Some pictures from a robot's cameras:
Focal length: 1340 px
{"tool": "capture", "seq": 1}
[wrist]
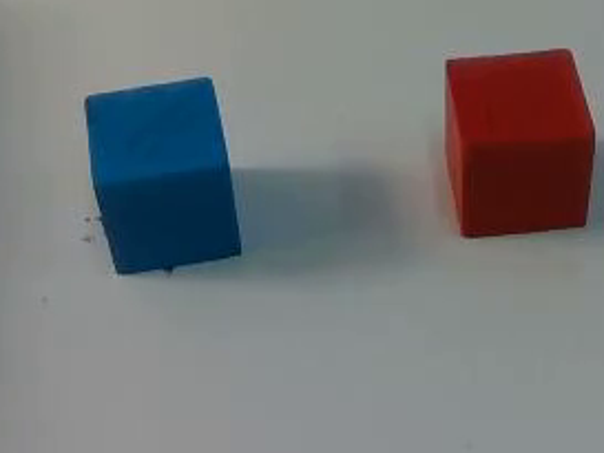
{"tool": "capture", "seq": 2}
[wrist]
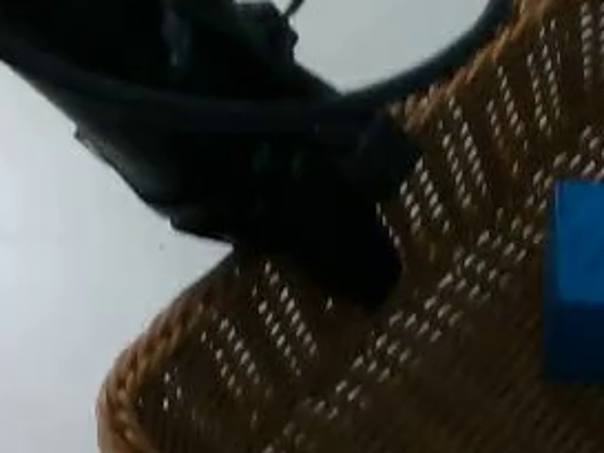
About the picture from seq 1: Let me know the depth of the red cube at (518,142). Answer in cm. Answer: Around 49.0 cm.
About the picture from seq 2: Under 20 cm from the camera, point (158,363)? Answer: No.
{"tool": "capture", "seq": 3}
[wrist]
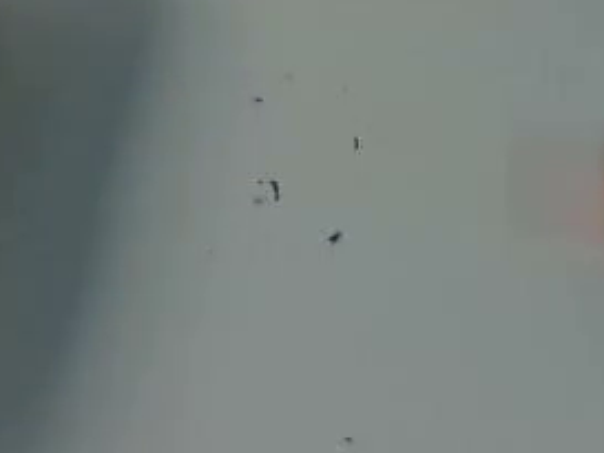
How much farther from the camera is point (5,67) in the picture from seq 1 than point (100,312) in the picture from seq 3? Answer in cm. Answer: 10.6 cm.
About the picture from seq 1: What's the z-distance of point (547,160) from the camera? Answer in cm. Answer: Around 49.5 cm.
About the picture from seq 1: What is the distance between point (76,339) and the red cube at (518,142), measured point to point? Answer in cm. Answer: Around 18.0 cm.
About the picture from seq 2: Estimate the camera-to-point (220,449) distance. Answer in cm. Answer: Around 48.3 cm.
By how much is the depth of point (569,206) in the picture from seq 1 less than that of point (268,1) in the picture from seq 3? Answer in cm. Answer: 13.2 cm.
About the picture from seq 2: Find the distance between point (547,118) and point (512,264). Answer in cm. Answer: Around 6.8 cm.
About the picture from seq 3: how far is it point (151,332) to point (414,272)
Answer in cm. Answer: Around 10.3 cm.
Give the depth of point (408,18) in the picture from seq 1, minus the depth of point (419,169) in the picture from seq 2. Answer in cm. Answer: 10.3 cm.
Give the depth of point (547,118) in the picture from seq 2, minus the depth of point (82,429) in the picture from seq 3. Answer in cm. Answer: 9.3 cm.
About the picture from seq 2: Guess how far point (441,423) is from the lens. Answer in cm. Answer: Around 50.3 cm.
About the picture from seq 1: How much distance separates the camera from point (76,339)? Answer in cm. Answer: Around 50.8 cm.
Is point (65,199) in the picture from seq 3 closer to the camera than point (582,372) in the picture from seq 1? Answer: No.
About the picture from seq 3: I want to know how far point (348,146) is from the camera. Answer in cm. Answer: Around 57.3 cm.
